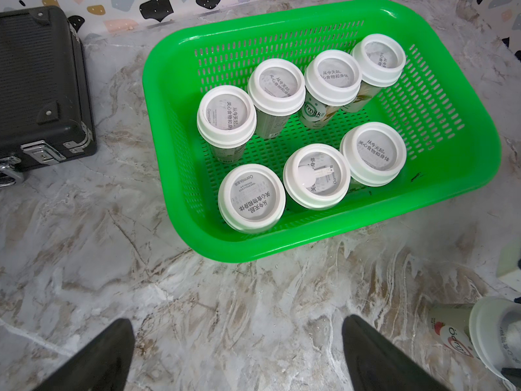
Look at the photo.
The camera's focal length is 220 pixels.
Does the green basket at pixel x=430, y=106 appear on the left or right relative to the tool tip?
right
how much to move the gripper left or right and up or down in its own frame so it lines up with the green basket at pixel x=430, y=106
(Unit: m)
right 0.253, then up 0.063
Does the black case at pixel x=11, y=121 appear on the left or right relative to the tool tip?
left
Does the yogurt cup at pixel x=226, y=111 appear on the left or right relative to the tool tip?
left
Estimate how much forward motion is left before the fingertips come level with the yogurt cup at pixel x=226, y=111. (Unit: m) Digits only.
0.204
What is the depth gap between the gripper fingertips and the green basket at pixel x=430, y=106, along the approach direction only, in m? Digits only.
0.245
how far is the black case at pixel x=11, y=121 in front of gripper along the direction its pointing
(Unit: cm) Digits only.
20.9
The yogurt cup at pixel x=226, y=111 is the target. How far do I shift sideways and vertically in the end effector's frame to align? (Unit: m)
left 0.012, then up 0.061
